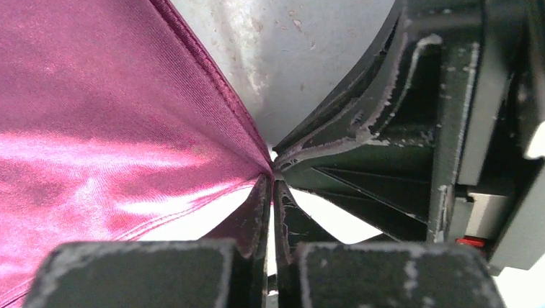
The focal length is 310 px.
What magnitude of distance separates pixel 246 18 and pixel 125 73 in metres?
0.052

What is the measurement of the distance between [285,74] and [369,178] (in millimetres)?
59

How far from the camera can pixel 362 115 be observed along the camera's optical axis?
0.086m

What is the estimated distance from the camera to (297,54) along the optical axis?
133 mm

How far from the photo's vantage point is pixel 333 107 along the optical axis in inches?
4.69

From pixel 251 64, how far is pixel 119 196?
0.319ft

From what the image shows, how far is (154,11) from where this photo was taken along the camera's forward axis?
108 mm

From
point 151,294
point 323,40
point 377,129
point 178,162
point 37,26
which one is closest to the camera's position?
point 151,294

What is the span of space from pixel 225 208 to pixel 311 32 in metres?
0.113

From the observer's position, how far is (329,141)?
10.4 centimetres

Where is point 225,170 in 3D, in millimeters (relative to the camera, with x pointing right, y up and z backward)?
(-24, -8, -162)

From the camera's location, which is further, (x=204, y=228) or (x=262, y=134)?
(x=204, y=228)

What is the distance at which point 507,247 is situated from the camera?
0.084 metres

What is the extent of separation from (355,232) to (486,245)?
149mm

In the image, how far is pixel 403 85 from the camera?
0.062 meters

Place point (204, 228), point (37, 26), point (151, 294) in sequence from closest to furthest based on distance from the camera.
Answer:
point (151, 294)
point (37, 26)
point (204, 228)

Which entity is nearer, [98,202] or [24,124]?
[24,124]

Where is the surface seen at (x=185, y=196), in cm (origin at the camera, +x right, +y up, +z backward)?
(-4.7, -2.3, -16.8)

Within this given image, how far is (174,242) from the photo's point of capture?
0.114 ft

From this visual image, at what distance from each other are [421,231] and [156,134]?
11.9 centimetres

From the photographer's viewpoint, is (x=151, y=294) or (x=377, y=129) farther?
(x=377, y=129)

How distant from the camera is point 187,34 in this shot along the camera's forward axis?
11.4 cm

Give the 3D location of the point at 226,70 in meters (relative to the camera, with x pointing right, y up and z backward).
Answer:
(-0.020, 0.035, -0.131)
